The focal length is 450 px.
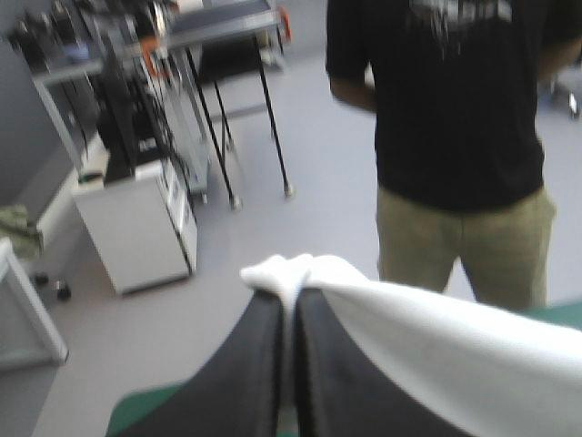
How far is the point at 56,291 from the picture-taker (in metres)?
2.511

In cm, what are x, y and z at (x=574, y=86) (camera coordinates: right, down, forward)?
(204.4, -78.5, 323.8)

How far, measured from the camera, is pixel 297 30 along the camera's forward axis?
5233 mm

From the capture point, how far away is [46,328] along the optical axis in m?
1.999

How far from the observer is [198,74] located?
267.0 centimetres

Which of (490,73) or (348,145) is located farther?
(348,145)

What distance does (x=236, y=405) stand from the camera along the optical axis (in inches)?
2.57

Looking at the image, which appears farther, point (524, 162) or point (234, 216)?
point (234, 216)

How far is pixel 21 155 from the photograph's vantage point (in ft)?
10.709

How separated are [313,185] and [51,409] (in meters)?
1.829

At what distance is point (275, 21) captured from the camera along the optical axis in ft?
7.991

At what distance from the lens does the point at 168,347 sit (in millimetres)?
2039

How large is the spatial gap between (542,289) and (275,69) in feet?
14.965

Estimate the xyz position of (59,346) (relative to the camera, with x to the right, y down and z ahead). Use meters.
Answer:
(-1.042, 0.689, 2.081)

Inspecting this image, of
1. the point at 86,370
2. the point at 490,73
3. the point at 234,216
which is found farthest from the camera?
the point at 234,216

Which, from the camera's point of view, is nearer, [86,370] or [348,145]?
[86,370]

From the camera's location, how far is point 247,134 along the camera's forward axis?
3802 mm

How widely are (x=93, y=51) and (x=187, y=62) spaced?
1.838 feet

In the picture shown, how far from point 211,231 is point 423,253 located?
1945 millimetres

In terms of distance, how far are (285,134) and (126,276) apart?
1.828m

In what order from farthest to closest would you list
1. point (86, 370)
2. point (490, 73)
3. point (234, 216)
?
1. point (234, 216)
2. point (86, 370)
3. point (490, 73)

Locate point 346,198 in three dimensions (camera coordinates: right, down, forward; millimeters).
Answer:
(363, 17, 2730)

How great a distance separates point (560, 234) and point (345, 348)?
240.8cm
